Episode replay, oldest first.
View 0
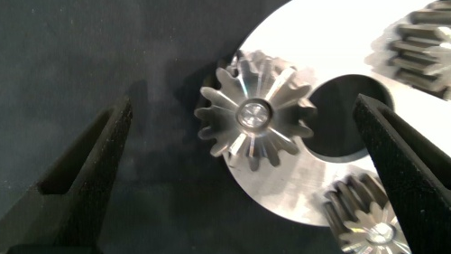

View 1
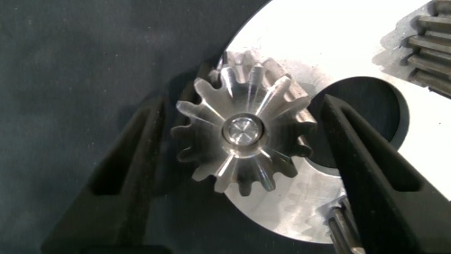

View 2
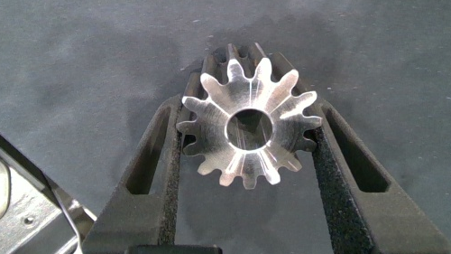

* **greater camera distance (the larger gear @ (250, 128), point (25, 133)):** point (25, 133)
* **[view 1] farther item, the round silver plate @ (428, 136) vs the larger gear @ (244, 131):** round silver plate
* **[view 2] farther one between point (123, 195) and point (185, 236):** point (185, 236)
